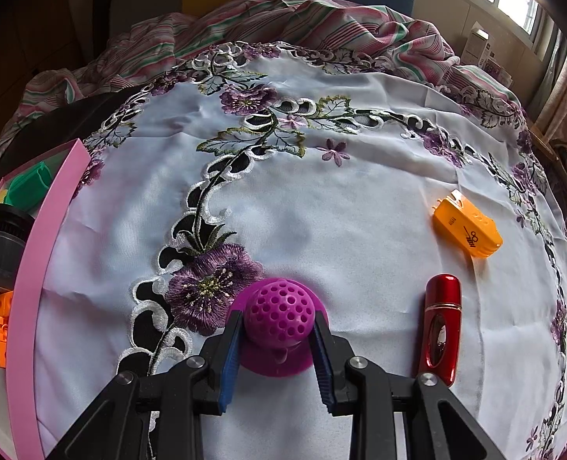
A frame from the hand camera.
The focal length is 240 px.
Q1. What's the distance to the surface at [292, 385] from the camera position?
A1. 4.2 inches

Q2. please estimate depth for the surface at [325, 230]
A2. 6.2 inches

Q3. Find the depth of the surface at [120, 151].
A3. 7.5 inches

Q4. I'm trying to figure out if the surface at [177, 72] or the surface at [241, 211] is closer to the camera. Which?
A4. The surface at [241, 211]

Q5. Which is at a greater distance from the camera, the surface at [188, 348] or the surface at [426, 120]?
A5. The surface at [426, 120]

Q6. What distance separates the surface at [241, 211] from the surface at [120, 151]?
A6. 6.0 inches

